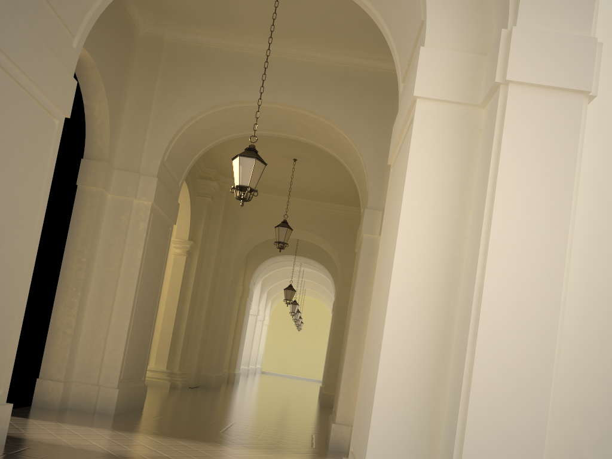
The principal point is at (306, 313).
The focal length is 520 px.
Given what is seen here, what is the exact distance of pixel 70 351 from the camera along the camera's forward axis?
8230mm

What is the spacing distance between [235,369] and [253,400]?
6.51 metres

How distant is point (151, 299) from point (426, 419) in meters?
6.80

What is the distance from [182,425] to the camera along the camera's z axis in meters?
8.55

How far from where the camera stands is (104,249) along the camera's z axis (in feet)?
28.4

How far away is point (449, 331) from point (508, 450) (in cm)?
97

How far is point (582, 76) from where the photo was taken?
3.80 metres

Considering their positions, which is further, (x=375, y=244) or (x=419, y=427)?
(x=375, y=244)

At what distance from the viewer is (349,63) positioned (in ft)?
29.4

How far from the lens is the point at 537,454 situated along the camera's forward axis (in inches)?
141

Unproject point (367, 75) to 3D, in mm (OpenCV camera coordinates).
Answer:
(1052, -4087, 8988)

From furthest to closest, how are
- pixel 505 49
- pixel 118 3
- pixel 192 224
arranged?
pixel 192 224
pixel 118 3
pixel 505 49

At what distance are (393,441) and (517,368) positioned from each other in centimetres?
106

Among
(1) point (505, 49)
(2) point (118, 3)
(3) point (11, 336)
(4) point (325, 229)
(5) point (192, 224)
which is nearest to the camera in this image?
(1) point (505, 49)

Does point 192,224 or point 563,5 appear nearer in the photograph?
point 563,5

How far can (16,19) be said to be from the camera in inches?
182

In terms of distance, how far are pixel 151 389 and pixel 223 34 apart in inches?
336

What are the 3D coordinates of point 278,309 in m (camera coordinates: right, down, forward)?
(-2.29, -0.26, 44.00)

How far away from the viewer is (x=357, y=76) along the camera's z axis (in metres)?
8.99

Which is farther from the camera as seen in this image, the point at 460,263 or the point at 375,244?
the point at 375,244

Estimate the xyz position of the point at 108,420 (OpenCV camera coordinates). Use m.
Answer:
(-2.98, 1.62, 7.89)

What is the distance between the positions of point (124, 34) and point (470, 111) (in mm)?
6605

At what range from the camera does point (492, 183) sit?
3.80m
